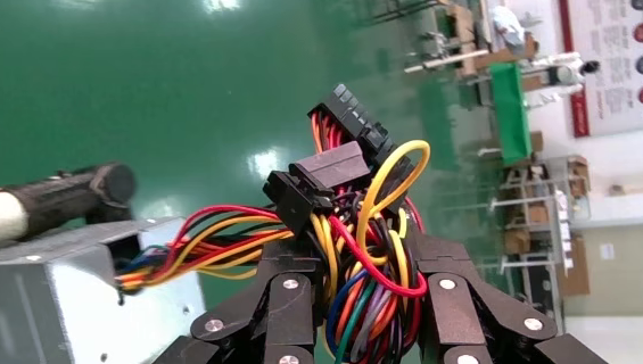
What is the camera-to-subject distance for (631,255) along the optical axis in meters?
5.616

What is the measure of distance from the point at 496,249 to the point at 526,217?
50.1cm

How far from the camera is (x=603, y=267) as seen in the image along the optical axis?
5.779 meters

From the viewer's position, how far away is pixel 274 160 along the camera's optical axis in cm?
207.6

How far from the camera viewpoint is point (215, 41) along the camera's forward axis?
1825 mm

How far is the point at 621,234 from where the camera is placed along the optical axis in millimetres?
5629

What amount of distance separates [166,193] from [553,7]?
536.7cm

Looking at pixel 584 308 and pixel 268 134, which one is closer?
pixel 268 134

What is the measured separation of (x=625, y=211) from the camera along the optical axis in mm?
5460

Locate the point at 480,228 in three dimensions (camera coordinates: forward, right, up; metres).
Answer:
(5.500, 1.777, -0.520)

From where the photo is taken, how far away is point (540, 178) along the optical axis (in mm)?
5689

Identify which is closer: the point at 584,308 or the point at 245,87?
the point at 245,87

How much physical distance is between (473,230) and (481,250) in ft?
1.767

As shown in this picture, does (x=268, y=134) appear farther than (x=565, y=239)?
No

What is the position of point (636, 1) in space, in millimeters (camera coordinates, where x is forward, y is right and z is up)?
(5230, 3275, 1868)

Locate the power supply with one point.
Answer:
(34, 303)

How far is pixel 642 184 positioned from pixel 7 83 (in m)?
6.128

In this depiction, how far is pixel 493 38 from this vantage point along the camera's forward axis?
3.758 m
